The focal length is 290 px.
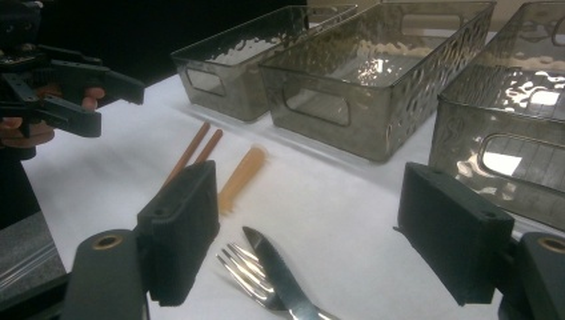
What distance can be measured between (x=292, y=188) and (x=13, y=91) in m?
0.235

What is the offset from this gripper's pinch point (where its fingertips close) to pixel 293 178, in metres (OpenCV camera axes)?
(0.003, 0.008, 0.162)

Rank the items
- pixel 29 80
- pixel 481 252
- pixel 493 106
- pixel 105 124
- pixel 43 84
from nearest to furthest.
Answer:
pixel 481 252 → pixel 29 80 → pixel 43 84 → pixel 493 106 → pixel 105 124

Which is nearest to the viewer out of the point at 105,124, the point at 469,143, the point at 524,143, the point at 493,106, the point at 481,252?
the point at 481,252

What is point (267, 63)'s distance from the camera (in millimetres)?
317

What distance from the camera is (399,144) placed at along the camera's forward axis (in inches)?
10.70

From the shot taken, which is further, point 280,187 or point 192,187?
point 280,187

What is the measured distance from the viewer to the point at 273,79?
303 mm

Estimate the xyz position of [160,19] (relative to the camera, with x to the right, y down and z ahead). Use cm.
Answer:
(-25.5, -29.9, 60.5)

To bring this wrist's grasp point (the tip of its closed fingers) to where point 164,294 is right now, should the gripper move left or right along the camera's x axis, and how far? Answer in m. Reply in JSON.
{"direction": "left", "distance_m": 0.039}

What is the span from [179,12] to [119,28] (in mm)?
125

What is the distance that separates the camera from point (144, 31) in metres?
0.606

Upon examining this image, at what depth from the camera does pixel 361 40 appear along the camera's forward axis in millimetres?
444

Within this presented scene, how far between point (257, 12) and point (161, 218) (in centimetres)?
69.7

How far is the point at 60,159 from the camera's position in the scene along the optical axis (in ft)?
1.248

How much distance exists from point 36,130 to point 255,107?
0.730 ft

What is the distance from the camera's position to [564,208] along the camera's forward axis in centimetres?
17.4

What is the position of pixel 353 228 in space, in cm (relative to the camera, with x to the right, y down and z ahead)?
(5.5, 5.1, 21.8)

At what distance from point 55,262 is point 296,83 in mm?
1186

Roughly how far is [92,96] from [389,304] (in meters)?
0.324

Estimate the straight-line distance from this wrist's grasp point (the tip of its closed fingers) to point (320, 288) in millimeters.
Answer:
106

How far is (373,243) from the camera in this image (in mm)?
205

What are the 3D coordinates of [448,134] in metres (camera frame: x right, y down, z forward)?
(0.115, -0.019, 0.199)

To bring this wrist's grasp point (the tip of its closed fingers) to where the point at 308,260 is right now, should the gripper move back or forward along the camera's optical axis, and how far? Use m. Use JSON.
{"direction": "forward", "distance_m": 0.091}

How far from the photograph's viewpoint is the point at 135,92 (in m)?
0.305

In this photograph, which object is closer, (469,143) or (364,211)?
(469,143)

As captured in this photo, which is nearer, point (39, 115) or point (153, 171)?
point (39, 115)
